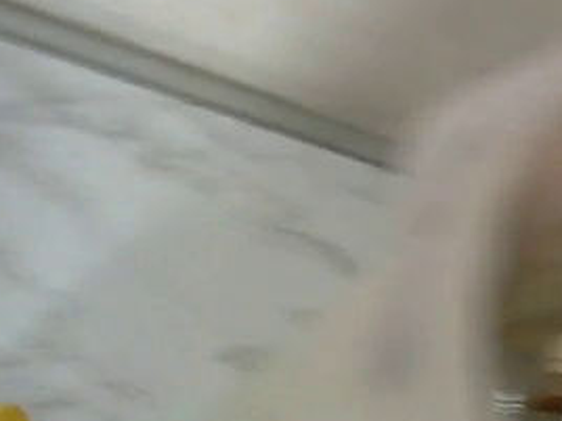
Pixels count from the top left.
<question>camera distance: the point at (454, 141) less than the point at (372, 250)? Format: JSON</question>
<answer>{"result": true}</answer>
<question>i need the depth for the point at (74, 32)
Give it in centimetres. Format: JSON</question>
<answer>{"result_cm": 55.4}</answer>
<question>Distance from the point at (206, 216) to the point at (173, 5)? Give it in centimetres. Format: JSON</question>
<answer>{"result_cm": 13.8}</answer>
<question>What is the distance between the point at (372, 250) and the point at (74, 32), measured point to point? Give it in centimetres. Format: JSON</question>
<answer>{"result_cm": 24.5}</answer>
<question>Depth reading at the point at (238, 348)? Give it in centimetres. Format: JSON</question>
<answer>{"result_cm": 50.5}</answer>
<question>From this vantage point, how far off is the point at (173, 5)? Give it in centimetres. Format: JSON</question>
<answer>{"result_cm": 54.2}</answer>
